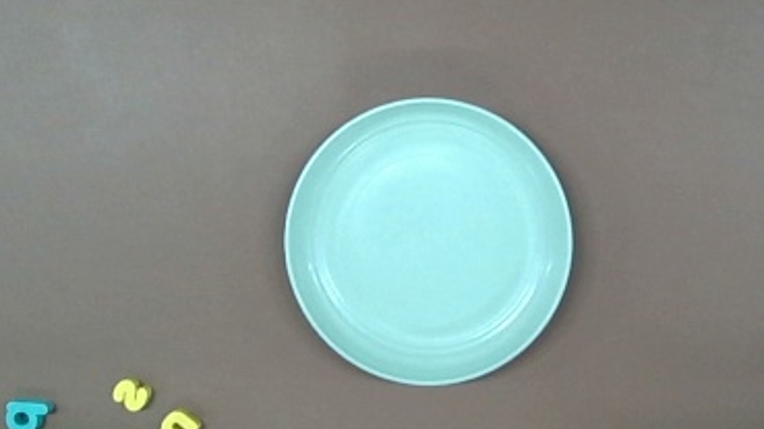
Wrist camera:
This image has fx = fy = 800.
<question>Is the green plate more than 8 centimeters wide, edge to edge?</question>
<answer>Yes.</answer>
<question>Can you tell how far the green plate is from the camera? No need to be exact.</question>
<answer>57 centimeters.</answer>
